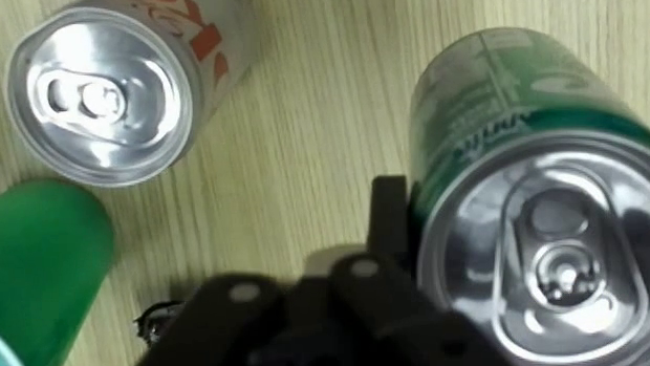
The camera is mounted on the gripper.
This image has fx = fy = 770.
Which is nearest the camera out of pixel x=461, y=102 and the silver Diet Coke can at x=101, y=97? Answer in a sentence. Looking at pixel x=461, y=102 and the silver Diet Coke can at x=101, y=97, what sits nearer the lens is pixel x=461, y=102.
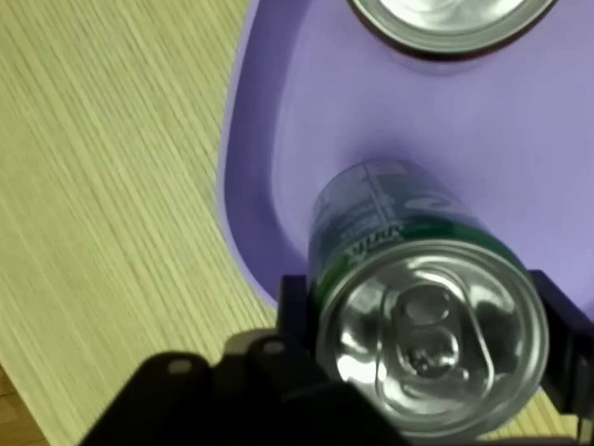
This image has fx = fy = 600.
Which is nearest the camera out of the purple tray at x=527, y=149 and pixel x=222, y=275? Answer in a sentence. Looking at the purple tray at x=527, y=149 and pixel x=222, y=275, what sits nearer the lens is the purple tray at x=527, y=149.
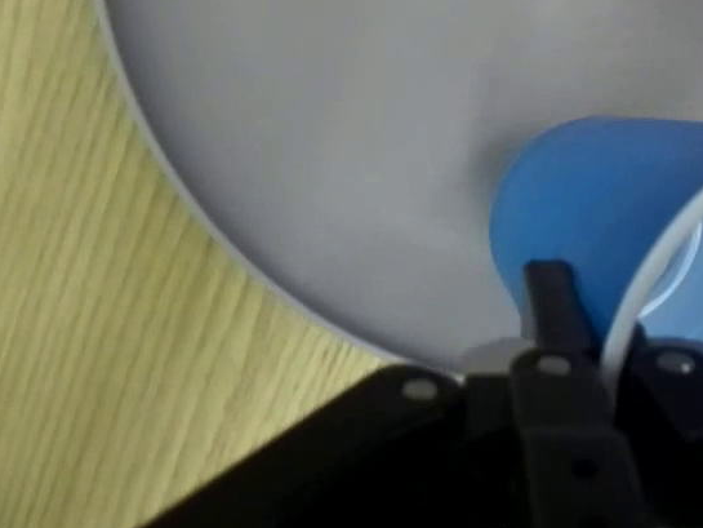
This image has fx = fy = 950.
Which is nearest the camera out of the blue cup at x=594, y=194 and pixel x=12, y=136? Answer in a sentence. Looking at the blue cup at x=594, y=194 and pixel x=12, y=136, what sits nearer the lens is the blue cup at x=594, y=194.
